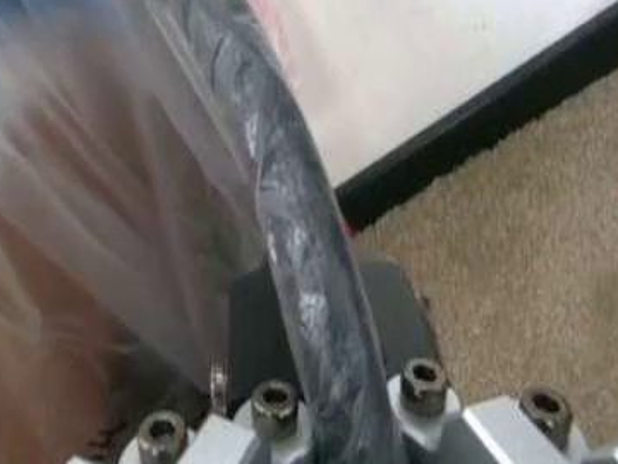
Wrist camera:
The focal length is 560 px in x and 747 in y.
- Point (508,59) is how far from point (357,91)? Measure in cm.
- about 13.5 centimeters
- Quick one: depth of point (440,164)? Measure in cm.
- about 51.5 centimeters
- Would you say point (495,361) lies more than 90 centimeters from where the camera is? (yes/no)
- no
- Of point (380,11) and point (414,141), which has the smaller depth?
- point (380,11)
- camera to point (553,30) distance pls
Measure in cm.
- about 48.8 centimeters
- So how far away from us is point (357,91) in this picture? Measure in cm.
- about 45.2 centimeters
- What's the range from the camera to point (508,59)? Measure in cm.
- about 48.8 centimeters
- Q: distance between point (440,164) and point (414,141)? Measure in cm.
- about 3.3 centimeters
